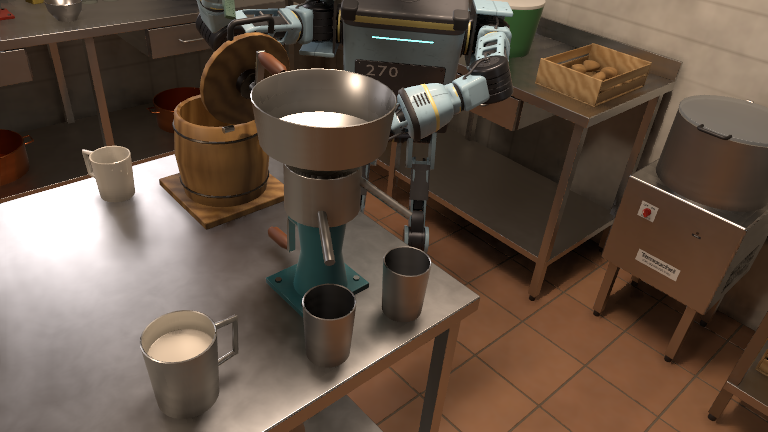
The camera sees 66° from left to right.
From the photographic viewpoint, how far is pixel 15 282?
116.8 centimetres

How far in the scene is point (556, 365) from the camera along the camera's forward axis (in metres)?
2.275

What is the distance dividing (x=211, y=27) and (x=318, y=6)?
369 millimetres

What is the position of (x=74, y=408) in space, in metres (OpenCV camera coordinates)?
(-0.489, 0.304, 0.943)

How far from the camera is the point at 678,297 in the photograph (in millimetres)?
2164

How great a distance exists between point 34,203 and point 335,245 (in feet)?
2.545

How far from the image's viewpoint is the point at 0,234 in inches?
50.64

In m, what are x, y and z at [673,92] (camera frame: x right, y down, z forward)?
(1.187, -0.506, 2.448)

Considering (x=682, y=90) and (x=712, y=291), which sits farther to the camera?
(x=682, y=90)

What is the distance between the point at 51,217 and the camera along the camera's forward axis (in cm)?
135.0

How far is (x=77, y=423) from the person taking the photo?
0.921 meters

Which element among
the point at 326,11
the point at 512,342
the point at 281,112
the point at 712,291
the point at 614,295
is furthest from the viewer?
the point at 614,295

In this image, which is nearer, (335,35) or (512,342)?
(335,35)

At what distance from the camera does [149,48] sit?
264.4 cm

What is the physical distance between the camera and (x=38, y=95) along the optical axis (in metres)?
3.016

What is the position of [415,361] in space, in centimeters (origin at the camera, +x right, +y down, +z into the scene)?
(11.8, 54.6, 223.8)

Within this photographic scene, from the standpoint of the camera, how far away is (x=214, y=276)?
122.6 centimetres

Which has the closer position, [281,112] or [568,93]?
[281,112]

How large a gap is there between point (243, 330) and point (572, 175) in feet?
4.973

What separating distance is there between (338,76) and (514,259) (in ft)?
6.271

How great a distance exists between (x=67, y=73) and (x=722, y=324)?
10.919 ft

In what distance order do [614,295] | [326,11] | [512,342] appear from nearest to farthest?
[326,11], [512,342], [614,295]

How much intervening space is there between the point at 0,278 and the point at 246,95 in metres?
0.602
